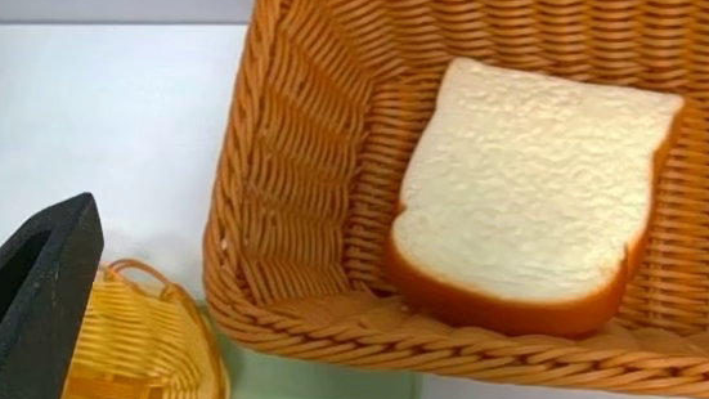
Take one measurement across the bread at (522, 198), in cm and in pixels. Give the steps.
Real span ≈ 10.1 cm
Opposite edges: (408, 166), (646, 233)
Span in the image = √((646 - 408)² + (233 - 166)²) = 247 px
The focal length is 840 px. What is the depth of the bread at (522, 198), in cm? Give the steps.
Distance from the camera = focal length × real span / span in the image = 840 × 10.1 / 247 = 34.3 cm
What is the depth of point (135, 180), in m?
0.47
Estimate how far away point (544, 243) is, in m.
0.33
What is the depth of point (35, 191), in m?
0.48
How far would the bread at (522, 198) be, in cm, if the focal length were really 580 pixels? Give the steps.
Distance from the camera = focal length × real span / span in the image = 580 × 10.1 / 247 = 23.7 cm
